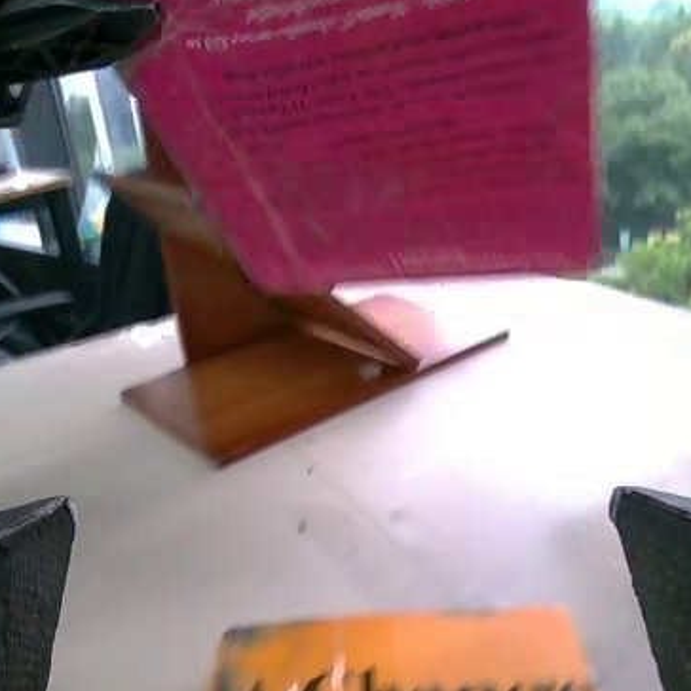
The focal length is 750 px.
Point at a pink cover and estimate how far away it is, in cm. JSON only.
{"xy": [378, 112], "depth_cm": 26.3}
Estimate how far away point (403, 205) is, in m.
0.292
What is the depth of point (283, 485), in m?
0.463
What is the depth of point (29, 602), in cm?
8.5
